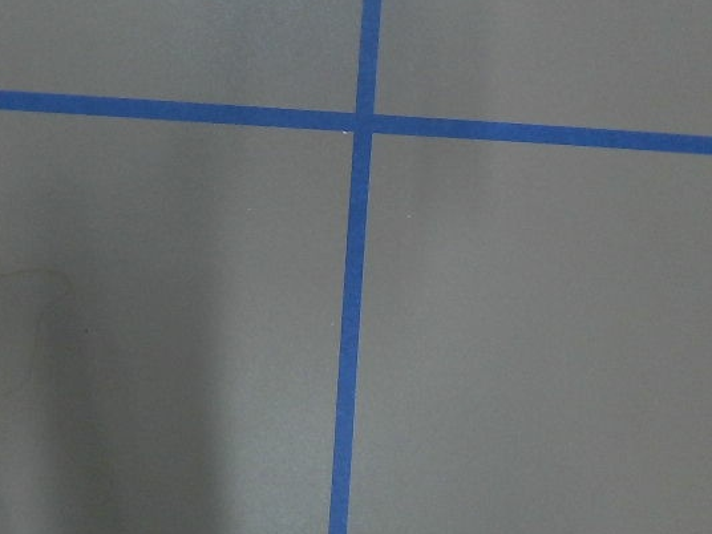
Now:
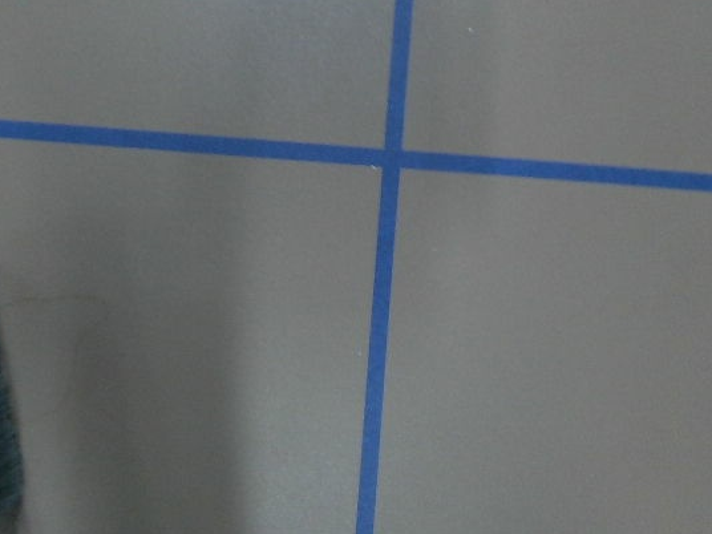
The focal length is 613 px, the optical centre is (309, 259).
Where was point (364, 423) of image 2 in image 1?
[339, 397]
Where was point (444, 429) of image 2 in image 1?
[421, 403]
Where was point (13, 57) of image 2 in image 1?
out of view
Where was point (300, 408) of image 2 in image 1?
[273, 383]
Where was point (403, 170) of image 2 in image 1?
[375, 135]
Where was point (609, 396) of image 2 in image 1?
[589, 366]
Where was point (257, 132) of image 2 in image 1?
[223, 97]
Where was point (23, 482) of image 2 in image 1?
out of view
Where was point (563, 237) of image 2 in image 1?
[542, 203]
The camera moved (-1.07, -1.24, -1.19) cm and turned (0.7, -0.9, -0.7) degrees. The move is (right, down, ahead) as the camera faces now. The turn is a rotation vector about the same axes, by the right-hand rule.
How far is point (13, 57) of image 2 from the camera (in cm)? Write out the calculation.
In image 1: out of view, so can't triangulate
Depth ~ 33.8 cm
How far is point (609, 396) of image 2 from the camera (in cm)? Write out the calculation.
In image 1: (589, 366)
Lens distortion: small
With the camera's turn undone = (589, 366) rotated by (-0.7, 0.9, 0.7) degrees = (600, 378)
Disparity in y = 378 - 396 = -18 px
Pixels from centre = 378 - 259 = 119 px
Depth = (focal length * move down - pixels from centre * move ahead) / disparity = (613 * (-1.24) - 119 * (-1.19)) / (-18) = (-760.12 - (-141.61)) / (-18) = -618.51 / (-18) = 34.4 cm
